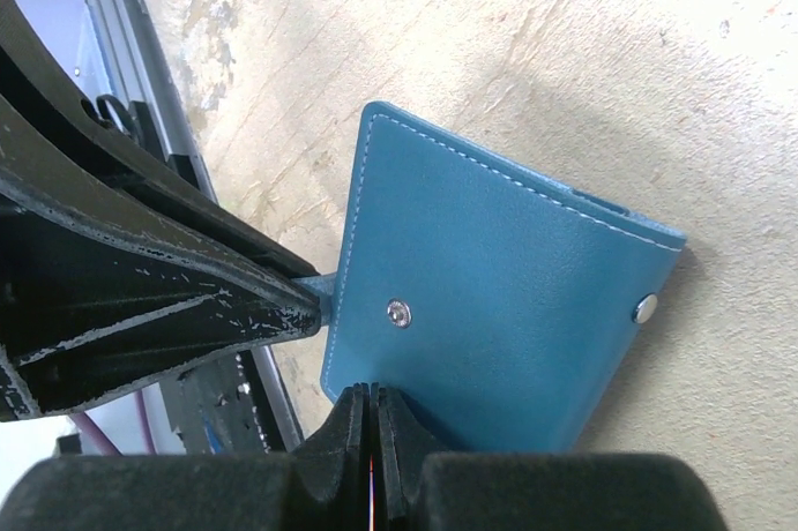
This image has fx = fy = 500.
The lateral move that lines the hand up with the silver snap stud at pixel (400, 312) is 0.8 cm right.
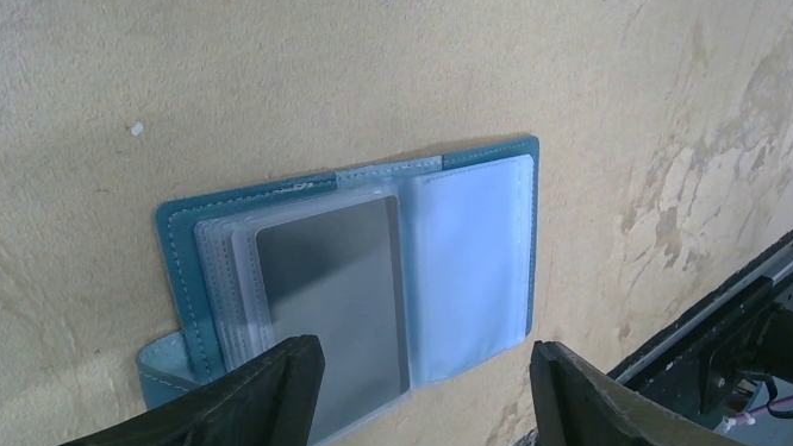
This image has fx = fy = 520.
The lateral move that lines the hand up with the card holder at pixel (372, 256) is 2.1 cm left.
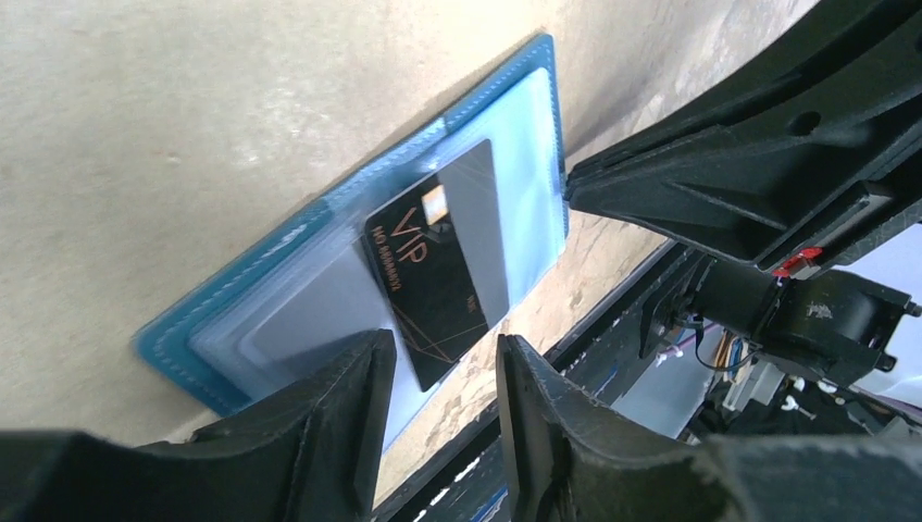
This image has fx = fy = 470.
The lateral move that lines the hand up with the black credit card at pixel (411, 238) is 1.0 cm left.
